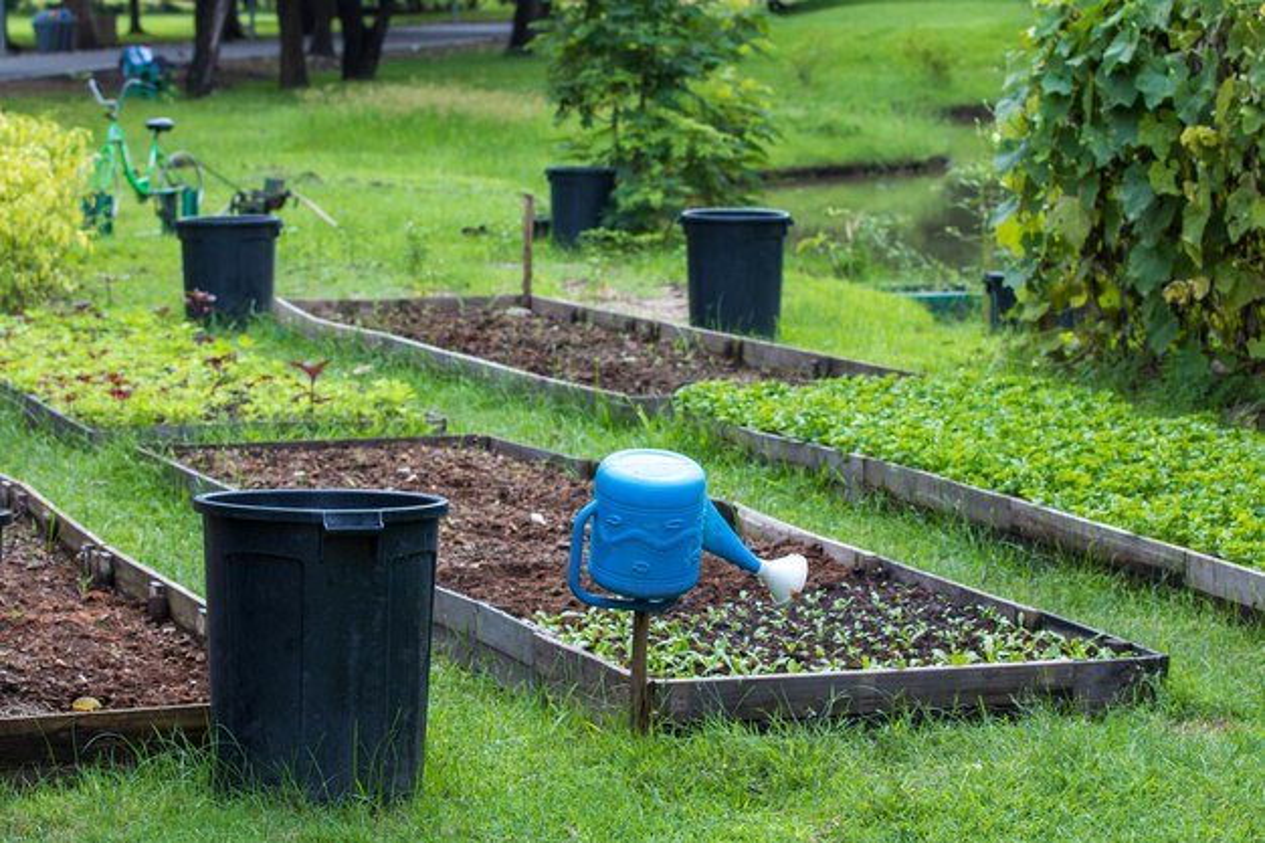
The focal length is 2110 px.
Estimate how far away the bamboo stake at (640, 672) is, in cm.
580.9
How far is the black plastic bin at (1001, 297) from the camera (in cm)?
1313.3
